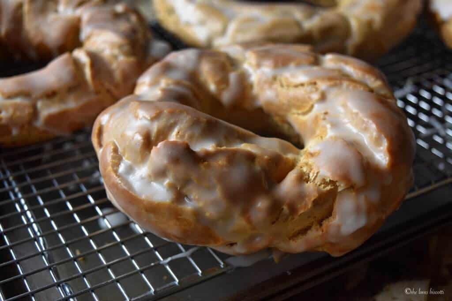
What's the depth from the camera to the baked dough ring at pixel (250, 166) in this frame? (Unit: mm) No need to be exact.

about 300 millimeters

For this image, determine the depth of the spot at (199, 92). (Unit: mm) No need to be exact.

about 361 millimeters

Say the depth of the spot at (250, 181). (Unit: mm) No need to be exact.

about 297 millimeters

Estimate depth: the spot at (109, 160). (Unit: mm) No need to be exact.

about 308 millimeters

